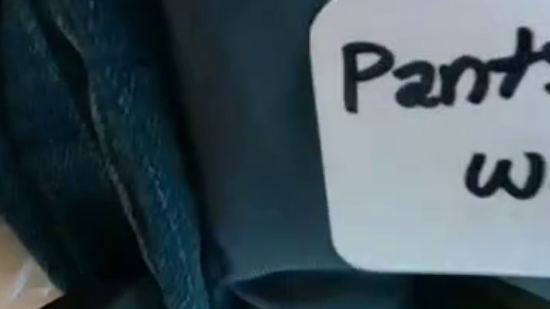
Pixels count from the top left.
real distance point (128, 166) to point (289, 224): 1 in
point-to-point distance point (372, 308)–point (524, 308): 1 in
point (257, 256) range from camera: 3 in
point (524, 308) distance from viewpoint: 3 in
viewer distance to point (289, 224): 3 in
point (372, 308) or point (328, 33) in front: Point (328, 33)
